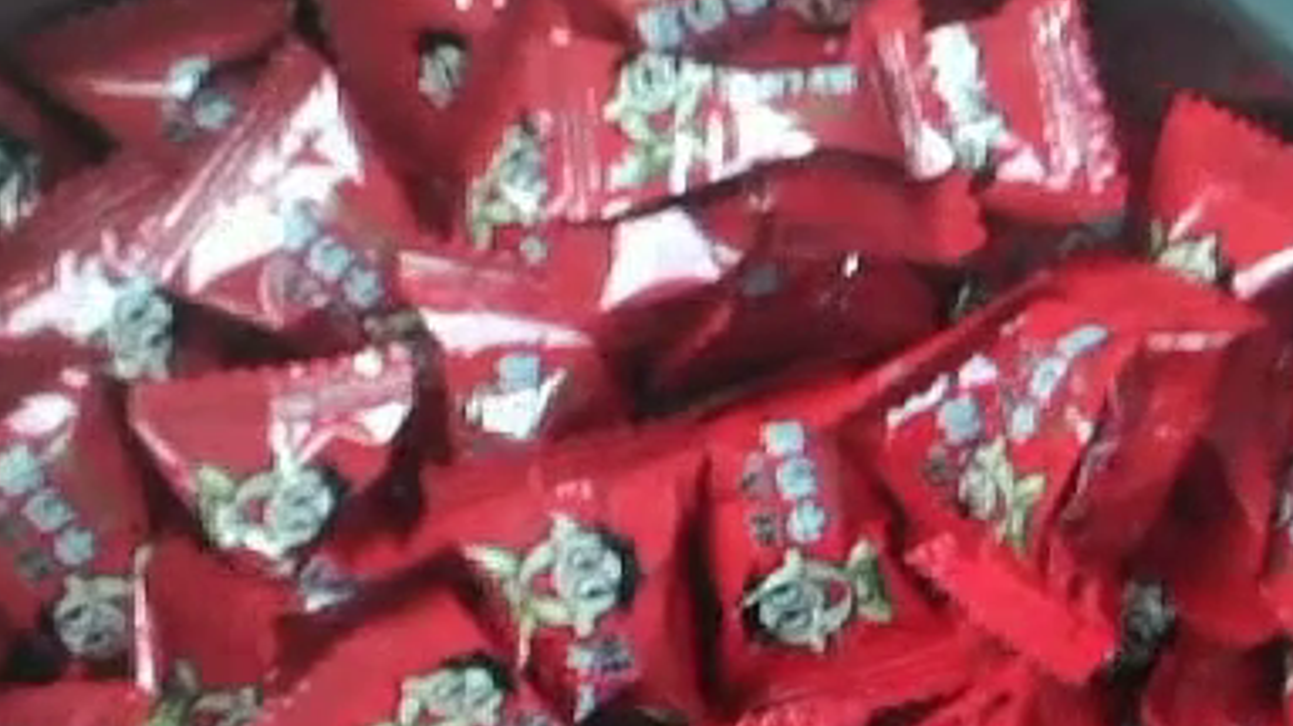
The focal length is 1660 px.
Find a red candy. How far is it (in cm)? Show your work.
Location: (156, 65)
Endpoints: (55, 95), (281, 39)
Span in the image = √((281 − 55)² + (95 − 39)²) = 233 px
Physical span ≈ 2.5 cm
Distance from the camera = focal length × physical span / span in the image = 1660 × 2.5 / 233 = 17.8 cm
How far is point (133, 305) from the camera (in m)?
0.185
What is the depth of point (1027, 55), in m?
0.171
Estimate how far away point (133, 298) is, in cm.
18.5
